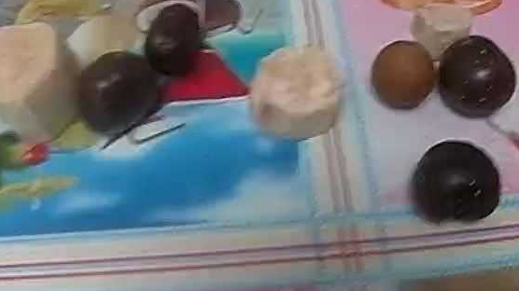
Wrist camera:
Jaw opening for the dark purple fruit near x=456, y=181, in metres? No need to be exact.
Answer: approx. 0.03 m
